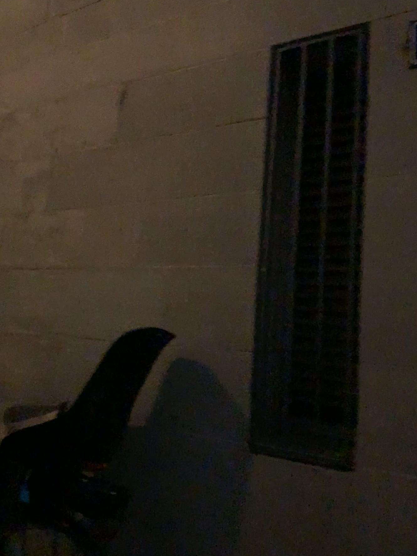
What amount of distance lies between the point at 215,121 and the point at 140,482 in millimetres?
1370

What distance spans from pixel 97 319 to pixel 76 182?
25.1 inches

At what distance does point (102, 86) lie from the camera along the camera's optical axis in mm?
2264

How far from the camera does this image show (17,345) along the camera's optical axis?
7.56ft

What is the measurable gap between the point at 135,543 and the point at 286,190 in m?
1.41

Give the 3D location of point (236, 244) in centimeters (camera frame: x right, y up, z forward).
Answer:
(10, 12, 179)

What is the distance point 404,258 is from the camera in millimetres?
1479

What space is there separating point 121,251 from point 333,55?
1.13 m

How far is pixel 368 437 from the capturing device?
1.47 metres

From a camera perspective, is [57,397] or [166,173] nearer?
[166,173]

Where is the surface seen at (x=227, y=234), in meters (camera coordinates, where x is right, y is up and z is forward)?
(0.07, 0.16, 1.82)

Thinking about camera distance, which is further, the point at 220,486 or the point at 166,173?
the point at 166,173

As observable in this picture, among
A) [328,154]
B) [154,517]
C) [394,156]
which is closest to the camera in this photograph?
[394,156]

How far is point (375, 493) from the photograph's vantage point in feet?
4.73

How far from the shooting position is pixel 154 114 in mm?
2073

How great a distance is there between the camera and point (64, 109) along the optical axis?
2.37m

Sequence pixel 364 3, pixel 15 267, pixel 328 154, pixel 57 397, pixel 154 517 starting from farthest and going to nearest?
pixel 15 267
pixel 57 397
pixel 328 154
pixel 154 517
pixel 364 3

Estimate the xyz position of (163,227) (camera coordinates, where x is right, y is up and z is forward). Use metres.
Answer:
(-0.17, 0.20, 1.97)

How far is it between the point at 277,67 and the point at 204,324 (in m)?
0.98

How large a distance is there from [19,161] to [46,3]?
830 mm

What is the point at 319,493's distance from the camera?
152 cm

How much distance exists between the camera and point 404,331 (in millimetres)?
1452

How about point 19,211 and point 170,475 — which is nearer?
point 170,475
